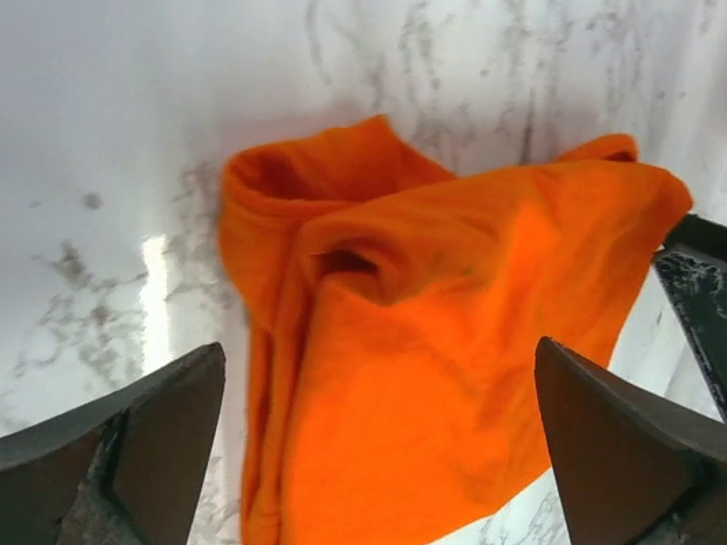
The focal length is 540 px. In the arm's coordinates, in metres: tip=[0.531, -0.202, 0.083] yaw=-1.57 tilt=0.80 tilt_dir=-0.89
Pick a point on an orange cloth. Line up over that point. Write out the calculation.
Orange cloth: at (401, 285)
Spot straight below the gripper: (323, 317)
Offset right in the picture ~ 0.016 m
Offset up in the picture ~ 0.013 m
Picture right, in the arm's axes = (cos(yaw), sin(yaw)) = (cos(-1.57), sin(-1.57)) = (0.001, -1.000)
Picture up, in the arm's axes = (-sin(yaw), cos(yaw)) = (1.000, 0.001)
Move = offset right * picture right + offset up * picture up = 0.016 * (0.001, -1.000) + 0.013 * (1.000, 0.001) = (0.013, -0.016) m
New position = tip + move = (0.531, -0.202) + (0.013, -0.016) = (0.544, -0.218) m
Length of the move = sqrt(0.013**2 + (-0.016)**2) = 0.021 m
Lined up to begin with (within 0.02 m)? 0.021 >= 0.02, so no
